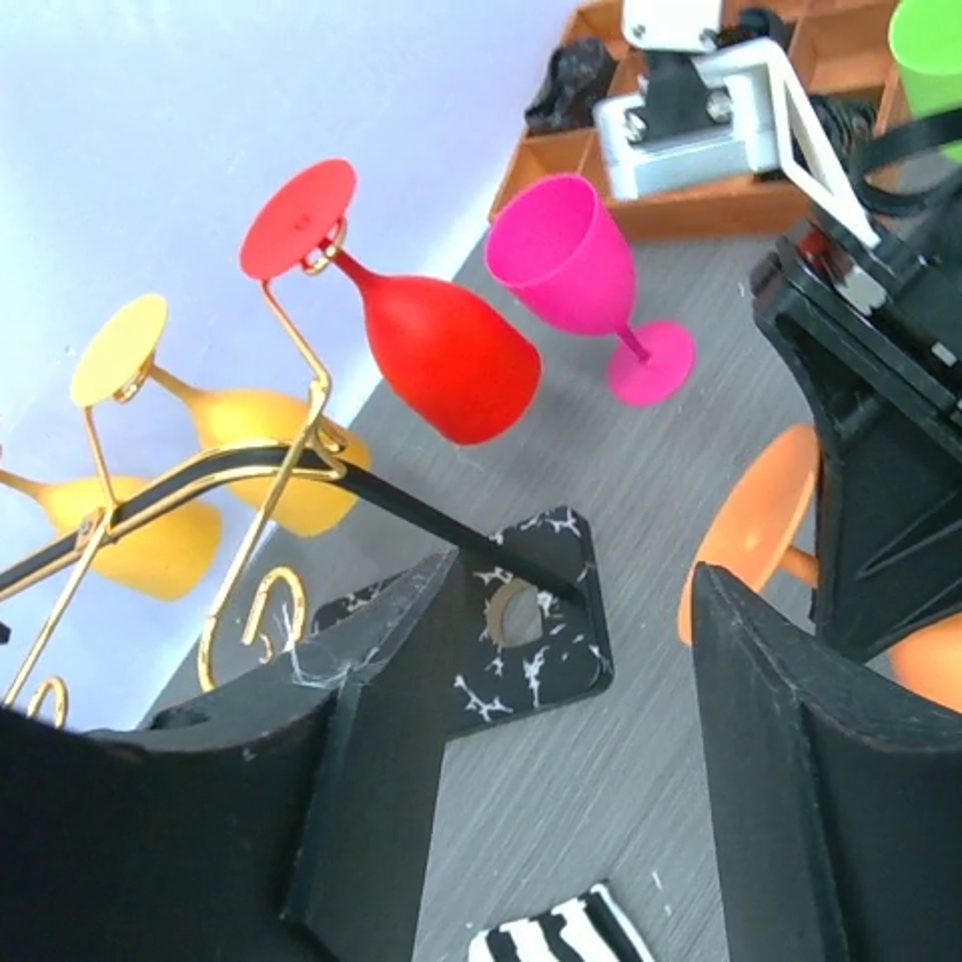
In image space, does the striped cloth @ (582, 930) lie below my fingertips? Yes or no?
yes

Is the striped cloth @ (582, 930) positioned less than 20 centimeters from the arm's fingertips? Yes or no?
no

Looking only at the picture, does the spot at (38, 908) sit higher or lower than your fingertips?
lower

